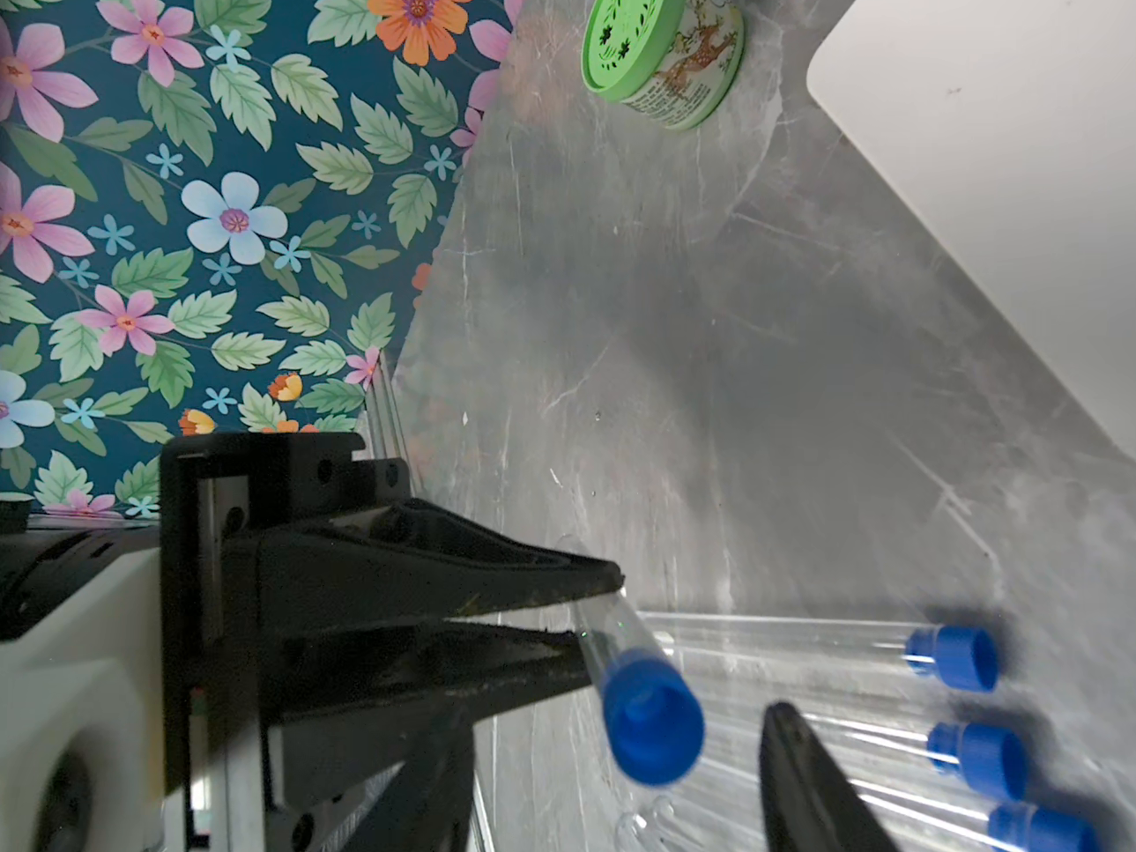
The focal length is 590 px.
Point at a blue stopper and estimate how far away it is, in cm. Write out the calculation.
Pixel: (650, 708)
Edge pixels: (605, 728), (699, 706)
Size in pixels = √((699 - 605)² + (728 - 706)²) = 97 px
Actual size ≈ 1.5 cm
Depth = focal length × actual size / size in pixels = 590 × 1.5 / 97 = 9.1 cm
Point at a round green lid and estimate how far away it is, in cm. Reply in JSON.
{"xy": [627, 36], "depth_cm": 27.4}
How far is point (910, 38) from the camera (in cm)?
15.3
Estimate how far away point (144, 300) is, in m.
0.613
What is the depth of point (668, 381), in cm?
28.8
